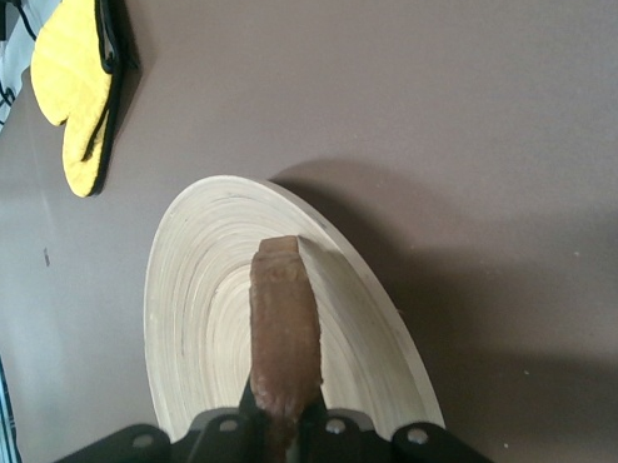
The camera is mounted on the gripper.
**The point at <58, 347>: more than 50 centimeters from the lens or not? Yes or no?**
yes

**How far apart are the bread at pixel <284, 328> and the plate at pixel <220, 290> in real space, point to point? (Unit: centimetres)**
22.2

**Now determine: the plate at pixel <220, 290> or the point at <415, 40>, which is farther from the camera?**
plate at pixel <220, 290>

